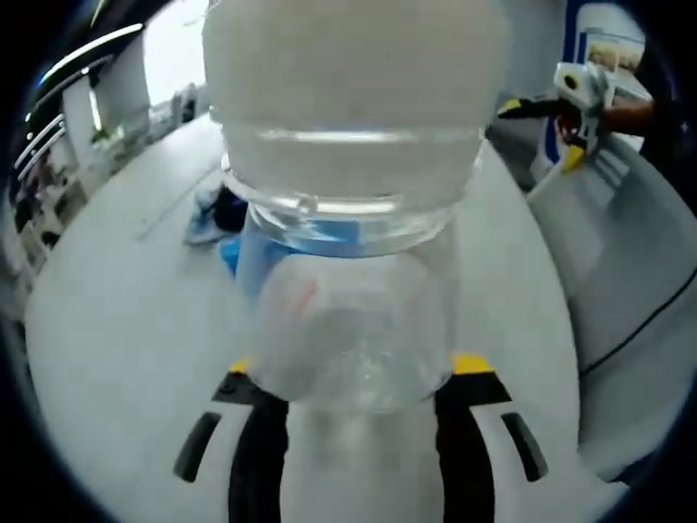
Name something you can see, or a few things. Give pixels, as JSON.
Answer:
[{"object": "clear plastic bottle", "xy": [349, 272]}]

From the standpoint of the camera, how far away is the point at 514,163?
126.6 cm

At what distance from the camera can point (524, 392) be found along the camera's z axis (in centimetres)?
13.0

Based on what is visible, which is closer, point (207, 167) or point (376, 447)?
point (376, 447)

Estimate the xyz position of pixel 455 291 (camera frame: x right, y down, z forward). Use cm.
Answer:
(9.0, 3.1, 19.8)

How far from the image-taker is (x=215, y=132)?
531 millimetres

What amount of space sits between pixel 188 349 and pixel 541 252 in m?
0.41

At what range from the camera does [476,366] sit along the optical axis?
0.280 ft

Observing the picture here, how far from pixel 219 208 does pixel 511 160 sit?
1.77 metres

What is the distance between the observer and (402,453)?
110 mm

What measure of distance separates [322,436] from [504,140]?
1901mm

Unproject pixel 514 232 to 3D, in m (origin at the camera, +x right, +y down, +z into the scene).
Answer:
(0.212, -0.033, 0.260)

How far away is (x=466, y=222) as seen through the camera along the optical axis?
0.27m

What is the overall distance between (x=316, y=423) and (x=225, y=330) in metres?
0.10

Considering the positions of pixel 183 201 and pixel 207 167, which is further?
pixel 207 167

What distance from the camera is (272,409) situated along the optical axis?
2.80 inches

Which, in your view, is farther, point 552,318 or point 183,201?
point 183,201

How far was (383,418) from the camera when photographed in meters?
0.13
